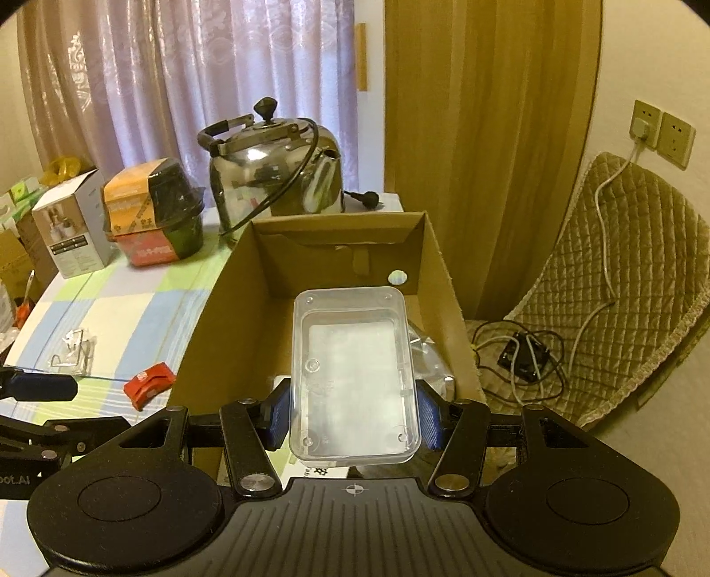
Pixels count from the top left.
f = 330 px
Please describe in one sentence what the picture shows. A black robotic gripper holds a clear plastic container above a cardboard box, with a metal kettle and a table covered by a checked cloth in the background.
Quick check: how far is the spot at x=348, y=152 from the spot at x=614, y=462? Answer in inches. 61.1 inches.
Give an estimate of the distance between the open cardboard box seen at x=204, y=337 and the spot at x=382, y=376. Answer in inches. 7.4 inches.
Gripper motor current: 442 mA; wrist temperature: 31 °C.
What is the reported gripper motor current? 442 mA
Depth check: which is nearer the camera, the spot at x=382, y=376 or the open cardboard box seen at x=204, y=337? The spot at x=382, y=376.
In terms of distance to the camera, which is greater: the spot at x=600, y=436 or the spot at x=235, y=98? The spot at x=235, y=98.
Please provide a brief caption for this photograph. Robot gripper holding a clear plastic container
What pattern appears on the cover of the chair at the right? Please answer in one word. Quilted
